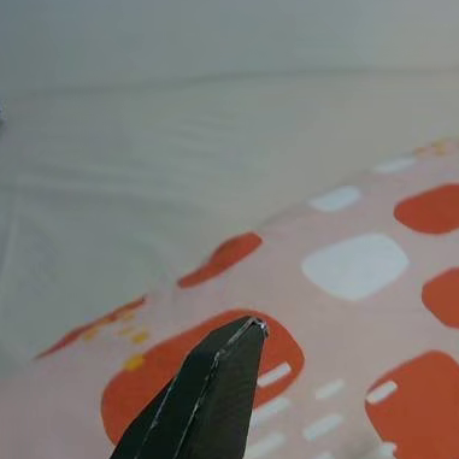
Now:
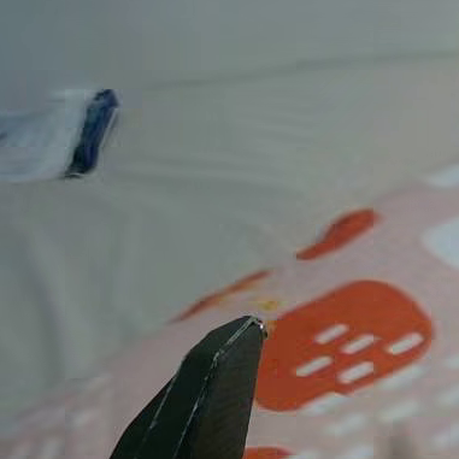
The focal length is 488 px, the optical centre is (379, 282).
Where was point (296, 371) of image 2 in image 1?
hidden
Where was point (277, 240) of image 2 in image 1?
[174, 258]
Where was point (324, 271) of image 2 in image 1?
[201, 300]
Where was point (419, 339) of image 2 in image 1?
[289, 369]
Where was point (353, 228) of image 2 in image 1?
[235, 253]
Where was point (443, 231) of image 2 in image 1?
[322, 258]
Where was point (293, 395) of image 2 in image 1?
hidden
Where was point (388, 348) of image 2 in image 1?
[257, 381]
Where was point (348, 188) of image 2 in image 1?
[251, 203]
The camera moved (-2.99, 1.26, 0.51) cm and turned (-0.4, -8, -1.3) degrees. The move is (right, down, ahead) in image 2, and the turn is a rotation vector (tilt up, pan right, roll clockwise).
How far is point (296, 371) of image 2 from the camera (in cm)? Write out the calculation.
Same point in image 1: hidden, so can't triangulate
Depth by eye ≈ 22.8 cm
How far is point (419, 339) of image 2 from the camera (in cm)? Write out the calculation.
Same point in image 1: (289, 369)
Lens distortion: small
Without the rotation = (289, 369) rotated by (0.4, 8, 1.3) degrees = (356, 363)
Parallax in x = 356 - 419 = -63 px
Pixels from centre = 356 - 379 = -23 px
Depth = (focal length × move right - pixels from centre × move ahead) / parallax = (488 × (-2.99) - (-23) × 0.51) / (-63) = (-1459.12 - (-11.73)) / (-63) = -1447.39 / (-63) = 23.0 cm
